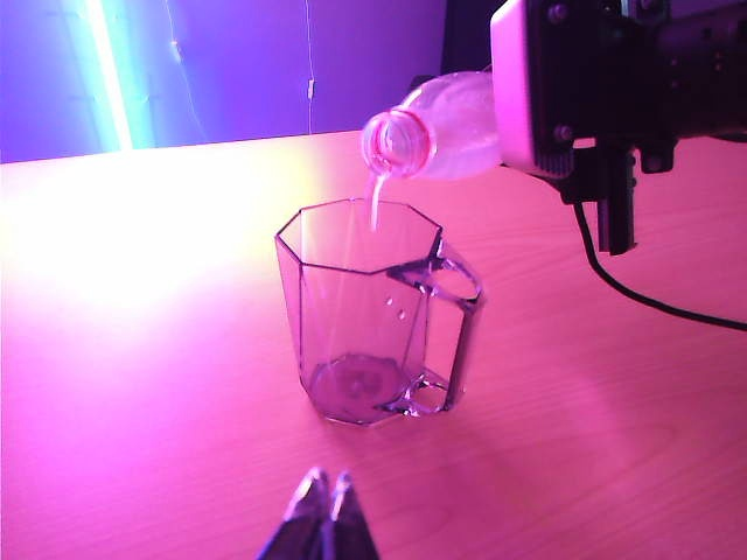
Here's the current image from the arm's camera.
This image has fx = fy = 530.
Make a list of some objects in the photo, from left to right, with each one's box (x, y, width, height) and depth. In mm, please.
1. white tube light: [86, 0, 47, 150], 1505 mm
2. clear glass mug: [275, 198, 209, 227], 237 mm

